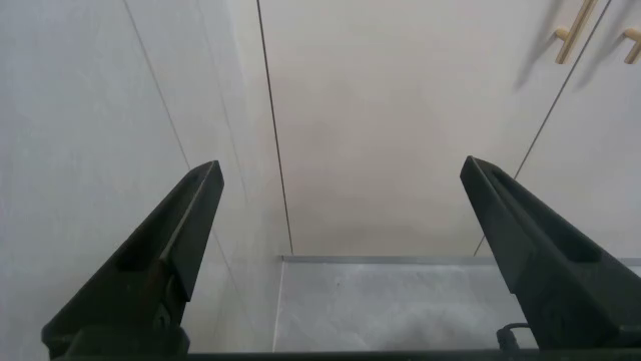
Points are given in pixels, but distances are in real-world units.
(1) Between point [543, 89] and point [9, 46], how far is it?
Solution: Straight line: 0.526 m.
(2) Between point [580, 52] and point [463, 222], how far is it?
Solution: Straight line: 0.338 m.
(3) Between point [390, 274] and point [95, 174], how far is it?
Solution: Straight line: 0.753 m.
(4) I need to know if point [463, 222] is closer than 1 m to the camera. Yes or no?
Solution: Yes
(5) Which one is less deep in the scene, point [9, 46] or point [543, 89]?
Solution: Point [9, 46] is closer.
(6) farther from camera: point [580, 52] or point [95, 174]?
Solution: Point [580, 52] is further away.
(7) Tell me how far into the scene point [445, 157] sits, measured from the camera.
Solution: It's about 0.518 m away.
